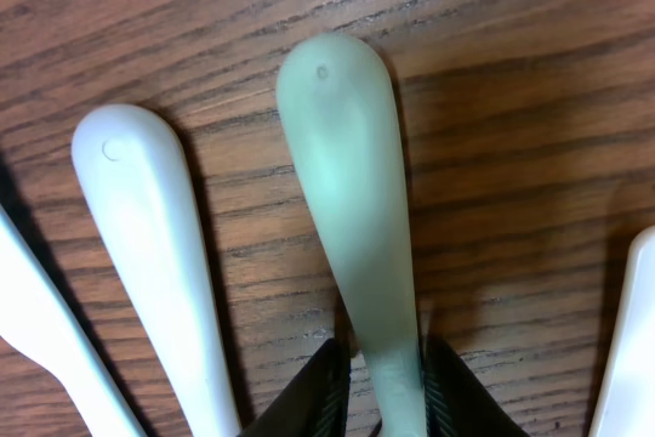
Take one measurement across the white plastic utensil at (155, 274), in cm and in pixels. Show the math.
Physical size ≈ 1.8 cm
Edge pixels: (125, 285), (206, 258)
Apparent size = √((206 - 125)² + (285 - 258)²) = 85 px
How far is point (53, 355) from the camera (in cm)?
10.1
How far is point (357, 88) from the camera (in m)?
0.071
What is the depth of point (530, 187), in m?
0.082
